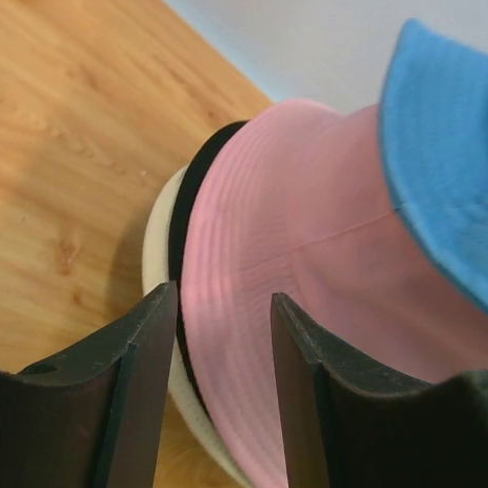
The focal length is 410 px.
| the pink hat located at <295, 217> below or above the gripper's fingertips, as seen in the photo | Above. |
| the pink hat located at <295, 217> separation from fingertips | 6 cm. |
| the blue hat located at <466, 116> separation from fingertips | 12 cm. |
